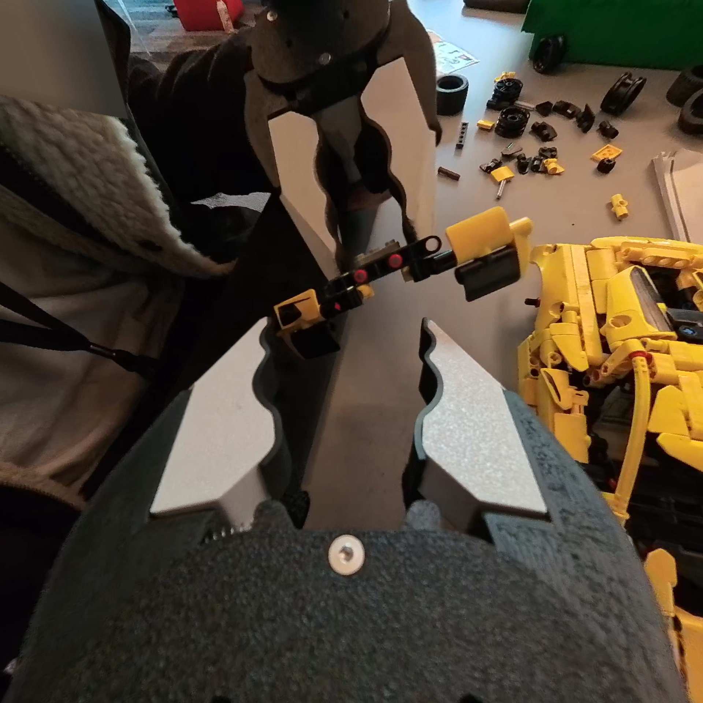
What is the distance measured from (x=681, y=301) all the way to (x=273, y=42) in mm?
265

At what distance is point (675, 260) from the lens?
6.74 inches

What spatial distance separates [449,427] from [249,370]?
6.4cm

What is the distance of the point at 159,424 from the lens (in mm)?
79

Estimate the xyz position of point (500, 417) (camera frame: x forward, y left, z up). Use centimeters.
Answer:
(8.1, -4.1, -1.8)

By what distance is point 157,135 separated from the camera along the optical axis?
0.277 meters

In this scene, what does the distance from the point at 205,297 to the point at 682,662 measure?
14.39 inches

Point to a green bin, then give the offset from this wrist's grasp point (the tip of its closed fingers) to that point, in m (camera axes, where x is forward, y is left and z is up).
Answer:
[608, 30], offset (0.183, -0.293, 0.349)

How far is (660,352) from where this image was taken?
14.2 cm

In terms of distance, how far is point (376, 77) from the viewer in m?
0.141

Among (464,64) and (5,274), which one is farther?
(464,64)

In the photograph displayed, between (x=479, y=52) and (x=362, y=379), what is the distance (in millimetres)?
495

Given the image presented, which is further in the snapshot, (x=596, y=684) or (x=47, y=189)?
(x=47, y=189)

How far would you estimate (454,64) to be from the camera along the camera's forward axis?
0.394 meters

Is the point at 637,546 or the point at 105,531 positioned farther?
the point at 637,546

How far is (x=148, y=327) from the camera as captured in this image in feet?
0.842

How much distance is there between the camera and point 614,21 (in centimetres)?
32.8

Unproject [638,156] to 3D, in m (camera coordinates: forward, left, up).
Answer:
(0.291, -0.282, 0.193)
